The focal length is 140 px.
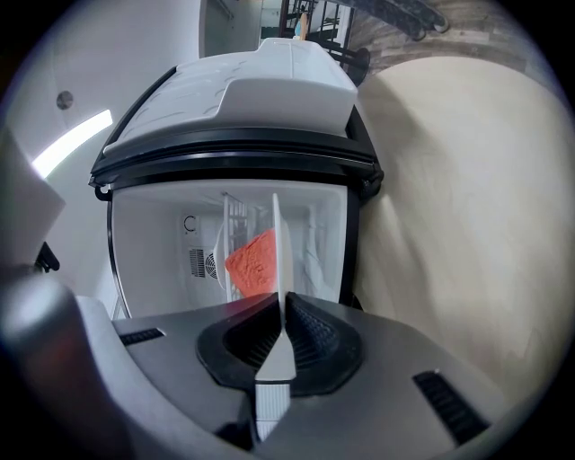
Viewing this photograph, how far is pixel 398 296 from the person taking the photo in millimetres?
128

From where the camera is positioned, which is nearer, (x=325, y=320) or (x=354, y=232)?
(x=325, y=320)

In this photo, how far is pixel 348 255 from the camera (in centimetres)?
18.5

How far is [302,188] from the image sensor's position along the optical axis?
0.572 feet

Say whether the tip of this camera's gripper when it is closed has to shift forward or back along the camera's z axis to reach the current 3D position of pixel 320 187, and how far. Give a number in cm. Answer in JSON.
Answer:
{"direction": "forward", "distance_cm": 6.9}

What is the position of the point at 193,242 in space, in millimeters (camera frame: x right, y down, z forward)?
(-283, 38, 367)

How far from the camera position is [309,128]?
0.415 ft

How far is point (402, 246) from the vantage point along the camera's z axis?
5.21 inches

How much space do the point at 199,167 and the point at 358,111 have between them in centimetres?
28.4

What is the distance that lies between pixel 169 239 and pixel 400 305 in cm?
51.1

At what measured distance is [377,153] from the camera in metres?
0.17

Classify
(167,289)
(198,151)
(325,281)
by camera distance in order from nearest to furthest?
(198,151)
(325,281)
(167,289)

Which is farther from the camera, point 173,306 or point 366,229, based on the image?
point 173,306

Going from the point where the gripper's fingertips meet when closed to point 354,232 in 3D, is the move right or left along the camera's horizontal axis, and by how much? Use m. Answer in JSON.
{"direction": "right", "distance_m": 0.104}

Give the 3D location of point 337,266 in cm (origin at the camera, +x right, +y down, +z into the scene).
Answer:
(7.4, 5.4, 18.9)

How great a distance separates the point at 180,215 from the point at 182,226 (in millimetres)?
36

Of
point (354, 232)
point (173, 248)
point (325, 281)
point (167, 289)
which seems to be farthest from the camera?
point (173, 248)

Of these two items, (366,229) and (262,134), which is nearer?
(262,134)

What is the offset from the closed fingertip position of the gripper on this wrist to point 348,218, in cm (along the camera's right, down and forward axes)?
(9.3, -6.8, 7.6)

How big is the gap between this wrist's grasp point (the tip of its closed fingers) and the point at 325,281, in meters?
0.14

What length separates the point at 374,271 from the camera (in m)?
0.18

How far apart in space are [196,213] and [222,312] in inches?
15.07

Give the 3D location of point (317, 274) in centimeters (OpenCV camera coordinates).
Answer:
(6.1, 9.0, 26.2)

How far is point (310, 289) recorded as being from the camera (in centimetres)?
30.4

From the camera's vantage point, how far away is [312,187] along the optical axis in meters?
0.17

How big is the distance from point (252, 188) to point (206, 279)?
358 mm

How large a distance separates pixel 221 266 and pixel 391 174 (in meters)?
0.29
